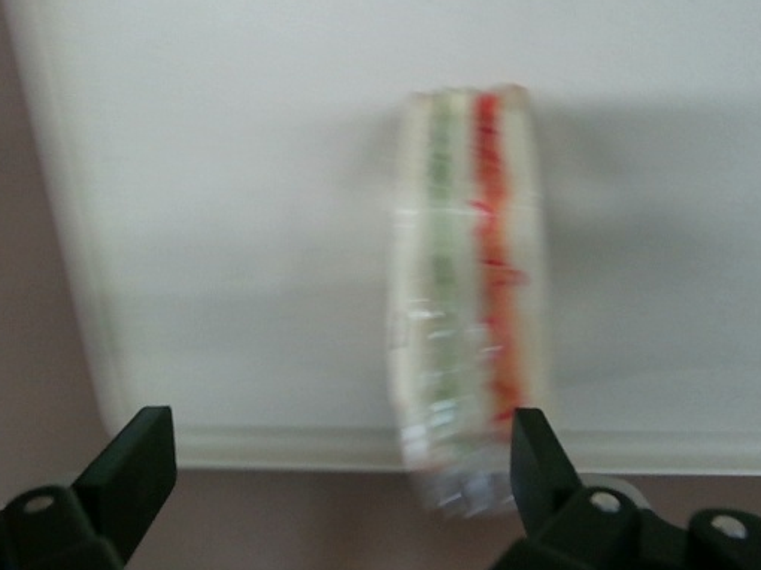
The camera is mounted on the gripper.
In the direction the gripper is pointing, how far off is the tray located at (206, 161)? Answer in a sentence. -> The forward distance from the fingertips along the gripper's axis to the tray located at (206, 161) is 111 mm.
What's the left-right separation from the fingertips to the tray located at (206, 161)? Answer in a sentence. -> The lateral move that lines the hand up with the tray located at (206, 161) is 70 mm to the left.
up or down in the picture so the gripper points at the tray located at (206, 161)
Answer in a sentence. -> Aiming the end effector at the tray located at (206, 161) requires, in the camera image, a move up.
